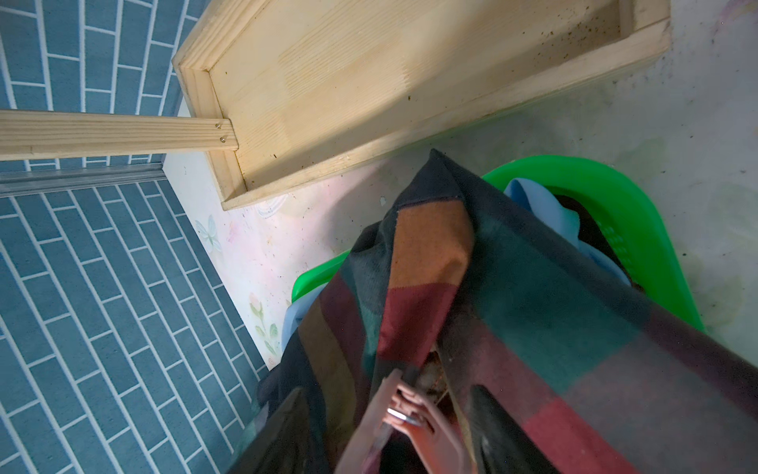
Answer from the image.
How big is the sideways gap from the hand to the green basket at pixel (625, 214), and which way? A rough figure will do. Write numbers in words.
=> Fourteen centimetres right.
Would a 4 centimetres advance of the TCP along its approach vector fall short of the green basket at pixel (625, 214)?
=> Yes.
